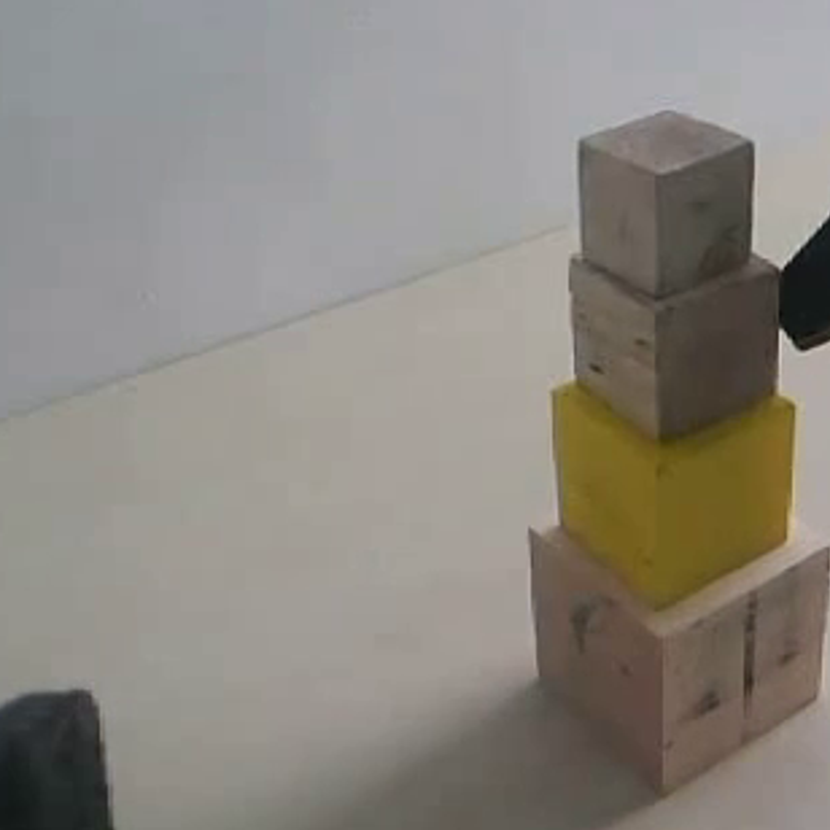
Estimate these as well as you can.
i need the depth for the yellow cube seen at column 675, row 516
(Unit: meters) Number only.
0.428
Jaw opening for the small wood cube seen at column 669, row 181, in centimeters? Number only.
5.3
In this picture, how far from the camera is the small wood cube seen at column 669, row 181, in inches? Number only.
15.1
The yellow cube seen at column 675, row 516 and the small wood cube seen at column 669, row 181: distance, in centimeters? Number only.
10.9
